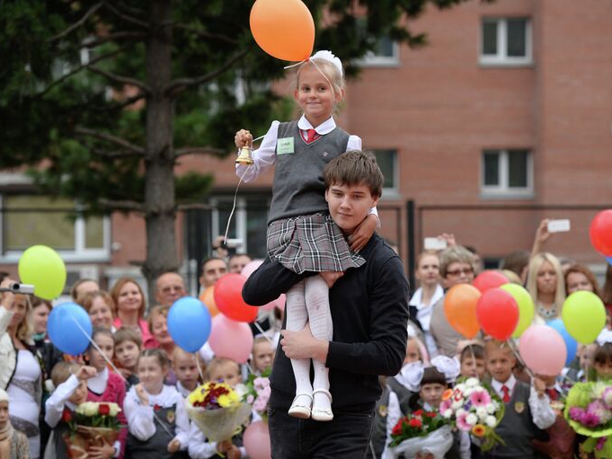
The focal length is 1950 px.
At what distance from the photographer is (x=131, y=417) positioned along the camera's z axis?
1223 centimetres

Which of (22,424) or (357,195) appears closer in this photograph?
(357,195)

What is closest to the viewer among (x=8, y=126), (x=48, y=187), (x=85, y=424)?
(x=85, y=424)

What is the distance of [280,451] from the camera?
6.62m

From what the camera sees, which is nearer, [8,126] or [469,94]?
[8,126]

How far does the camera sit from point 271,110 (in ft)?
64.9

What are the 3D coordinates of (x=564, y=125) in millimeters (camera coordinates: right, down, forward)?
(5459, -2199, 41092)

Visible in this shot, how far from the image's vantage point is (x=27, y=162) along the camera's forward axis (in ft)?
61.7

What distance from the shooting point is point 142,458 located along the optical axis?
40.3 feet

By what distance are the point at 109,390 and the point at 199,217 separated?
6447mm

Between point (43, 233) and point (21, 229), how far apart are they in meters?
1.91

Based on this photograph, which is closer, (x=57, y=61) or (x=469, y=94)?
(x=57, y=61)

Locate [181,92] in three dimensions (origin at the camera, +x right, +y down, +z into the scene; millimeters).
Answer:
(-1264, -1392, 19883)

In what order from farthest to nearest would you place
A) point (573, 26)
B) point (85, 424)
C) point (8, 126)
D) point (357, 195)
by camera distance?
point (573, 26)
point (8, 126)
point (85, 424)
point (357, 195)

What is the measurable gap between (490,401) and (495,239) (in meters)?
23.9

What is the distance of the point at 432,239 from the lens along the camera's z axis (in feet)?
48.2

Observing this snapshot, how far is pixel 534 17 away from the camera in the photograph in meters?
41.5

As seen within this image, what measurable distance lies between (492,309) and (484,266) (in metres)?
21.4

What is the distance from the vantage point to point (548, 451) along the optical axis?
41.7 ft

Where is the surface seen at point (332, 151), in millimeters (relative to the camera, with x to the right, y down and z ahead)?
(93, -278, 6941)

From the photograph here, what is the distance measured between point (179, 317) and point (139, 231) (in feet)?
87.1

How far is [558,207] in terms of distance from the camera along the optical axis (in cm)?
2098

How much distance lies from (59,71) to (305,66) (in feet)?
55.6
